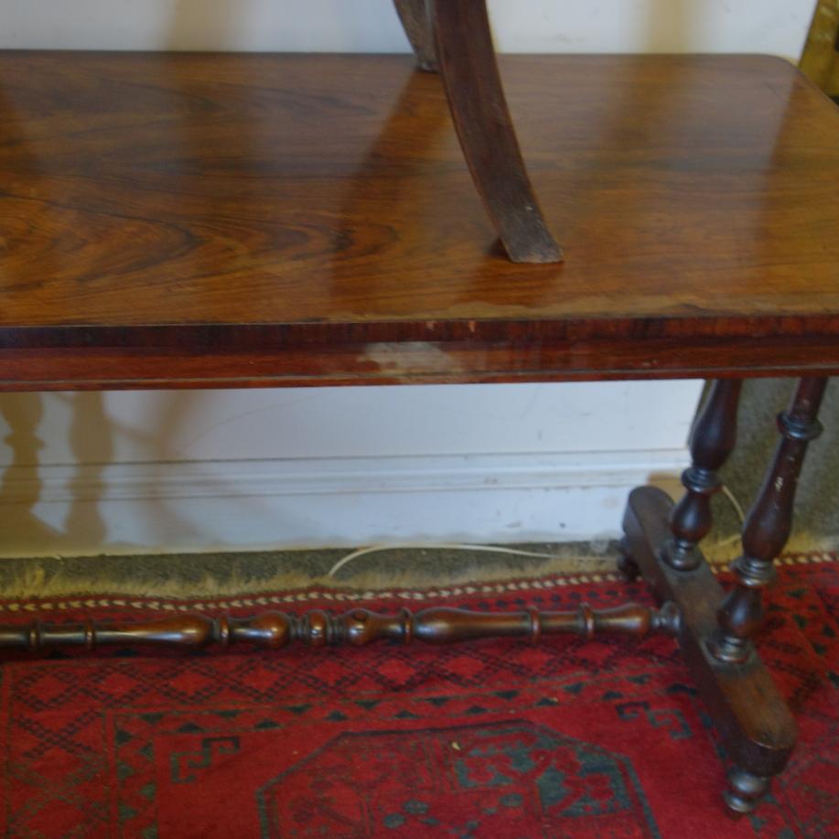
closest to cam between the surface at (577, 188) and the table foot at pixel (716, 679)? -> surface at (577, 188)
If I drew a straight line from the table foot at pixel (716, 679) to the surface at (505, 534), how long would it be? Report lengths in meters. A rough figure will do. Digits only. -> 0.4
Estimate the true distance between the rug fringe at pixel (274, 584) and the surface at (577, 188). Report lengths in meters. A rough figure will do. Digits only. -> 0.7
